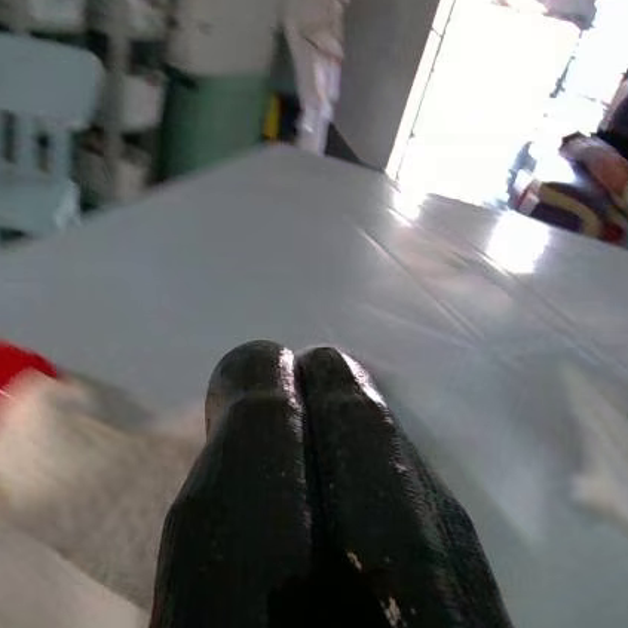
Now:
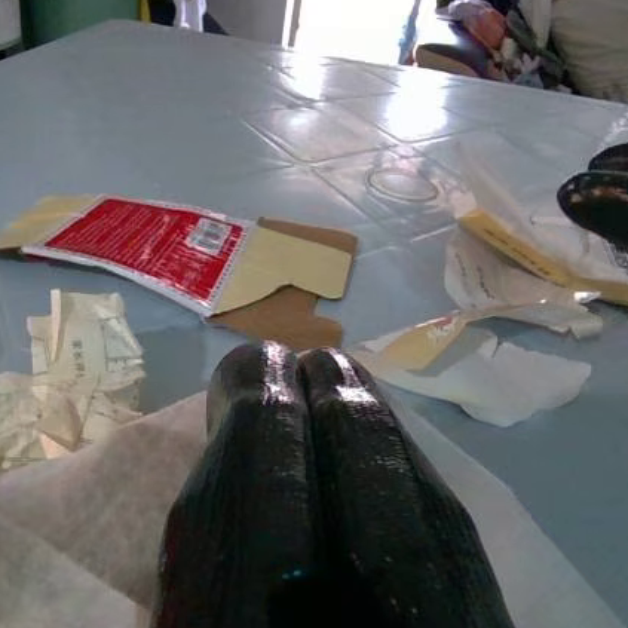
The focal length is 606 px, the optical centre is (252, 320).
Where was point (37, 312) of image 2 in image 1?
hidden
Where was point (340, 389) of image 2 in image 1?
on the gripper
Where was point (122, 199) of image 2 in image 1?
hidden
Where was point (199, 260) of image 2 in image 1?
hidden
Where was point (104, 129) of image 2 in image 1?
[257, 270]
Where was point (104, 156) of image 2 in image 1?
[257, 303]
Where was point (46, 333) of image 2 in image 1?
hidden
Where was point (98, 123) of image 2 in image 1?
[251, 262]
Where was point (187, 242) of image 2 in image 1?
hidden
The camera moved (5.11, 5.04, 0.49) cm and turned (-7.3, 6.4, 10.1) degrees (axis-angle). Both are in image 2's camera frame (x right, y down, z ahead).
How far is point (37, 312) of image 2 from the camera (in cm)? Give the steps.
Match in image 1: hidden, so can't triangulate
Estimated depth ≈ 25.9 cm
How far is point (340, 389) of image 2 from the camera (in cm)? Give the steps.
Match in image 1: it moves with the camera, so can't triangulate
Estimated depth ≈ 8.1 cm
